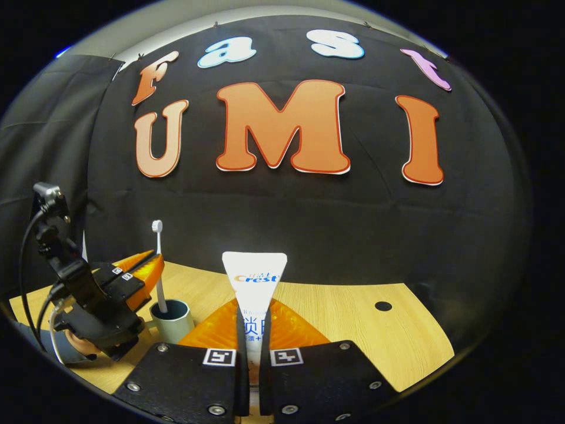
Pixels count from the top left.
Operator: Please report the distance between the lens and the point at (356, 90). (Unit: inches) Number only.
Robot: 13.7
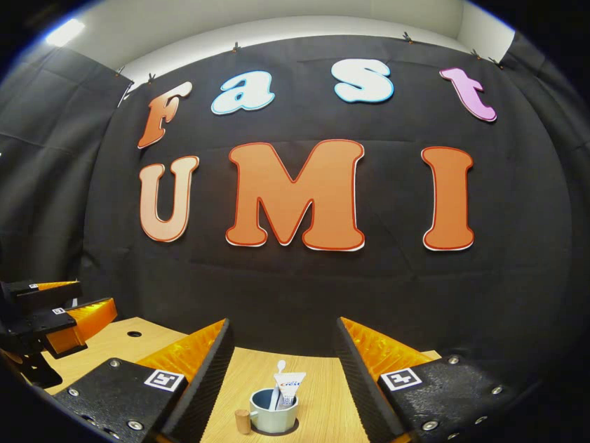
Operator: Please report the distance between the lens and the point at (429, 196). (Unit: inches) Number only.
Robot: 17.1
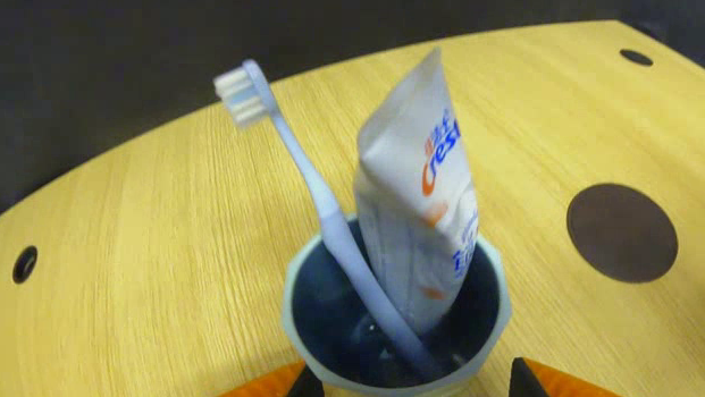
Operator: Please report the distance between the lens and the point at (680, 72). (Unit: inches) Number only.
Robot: 14.8
